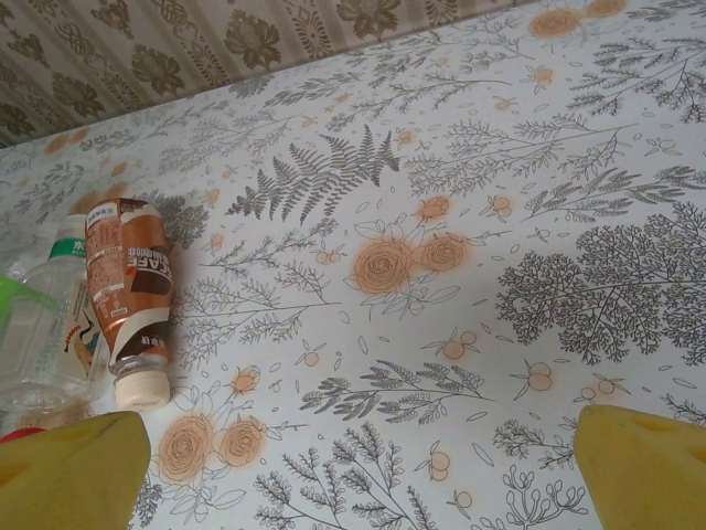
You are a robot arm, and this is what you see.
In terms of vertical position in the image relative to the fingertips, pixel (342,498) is further down.
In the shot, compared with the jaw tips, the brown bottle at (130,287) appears higher.
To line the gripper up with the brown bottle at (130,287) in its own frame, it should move 0.16m to the left and 0.07m down.
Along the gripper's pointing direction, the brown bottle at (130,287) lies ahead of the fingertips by 0.20m.
